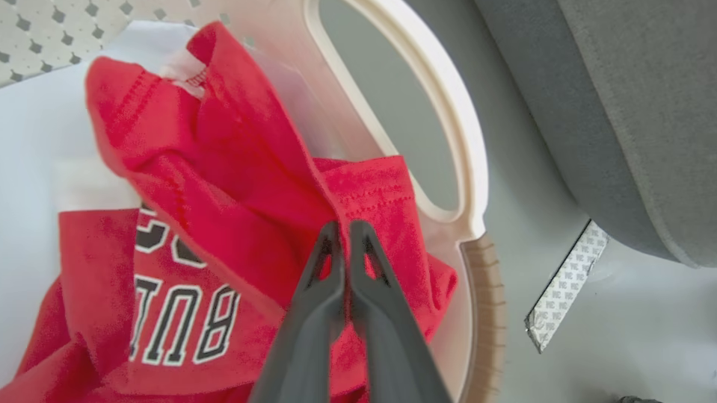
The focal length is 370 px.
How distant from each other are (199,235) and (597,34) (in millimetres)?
293

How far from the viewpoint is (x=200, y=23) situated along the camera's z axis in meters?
0.146

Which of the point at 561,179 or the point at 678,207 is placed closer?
the point at 678,207

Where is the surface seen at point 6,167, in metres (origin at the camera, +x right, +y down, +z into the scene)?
(-0.153, -0.015, 0.145)

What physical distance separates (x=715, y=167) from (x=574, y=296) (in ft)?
0.659

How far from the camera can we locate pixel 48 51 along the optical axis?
149 millimetres

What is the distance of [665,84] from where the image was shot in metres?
0.250

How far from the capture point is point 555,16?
274 millimetres

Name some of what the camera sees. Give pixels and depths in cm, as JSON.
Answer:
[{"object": "red jersey", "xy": [210, 165], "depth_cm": 13.7}]

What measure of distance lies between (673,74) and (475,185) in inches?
8.83

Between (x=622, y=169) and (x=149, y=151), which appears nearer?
(x=149, y=151)

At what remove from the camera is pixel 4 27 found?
12.7 centimetres

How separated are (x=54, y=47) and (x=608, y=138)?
0.365 meters

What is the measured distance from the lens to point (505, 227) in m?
0.371

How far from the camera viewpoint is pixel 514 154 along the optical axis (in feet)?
1.264

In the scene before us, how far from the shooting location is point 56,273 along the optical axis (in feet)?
0.486

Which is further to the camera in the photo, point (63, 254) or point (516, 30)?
point (516, 30)

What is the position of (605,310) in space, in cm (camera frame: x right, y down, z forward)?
(29.1, 12.8, 43.8)
